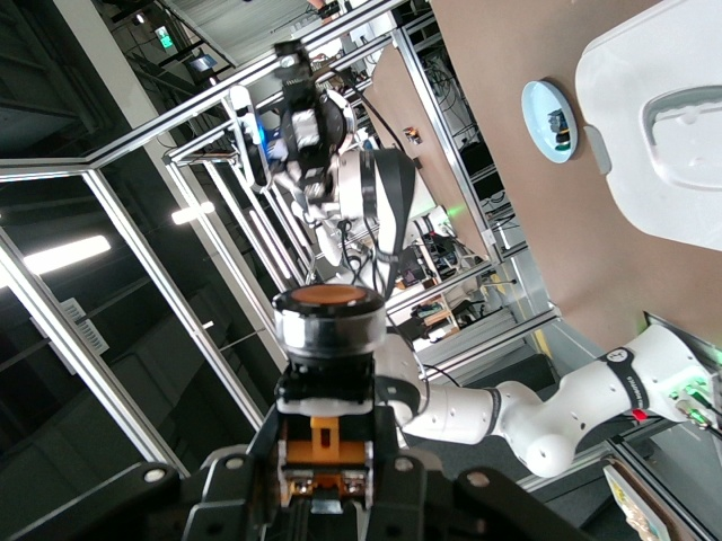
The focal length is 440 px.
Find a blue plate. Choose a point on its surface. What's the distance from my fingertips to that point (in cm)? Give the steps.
Where the fingertips would meet: pixel (335, 431), depth: about 16.4 cm
Blue plate: pixel (543, 98), depth: about 89.5 cm
Forward = object depth - fingertip depth = 89.5 - 16.4 = 73.1 cm
Right of the fingertips: about 38.1 cm
Down from the fingertips: about -41.9 cm
Distance = sqrt(forward^2 + right^2 + down^2) = sqrt(73.1^2 + 38.1^2 + (-41.9)^2) = 92.5 cm
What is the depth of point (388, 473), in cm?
11.3
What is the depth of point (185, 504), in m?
0.108
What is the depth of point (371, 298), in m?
0.136
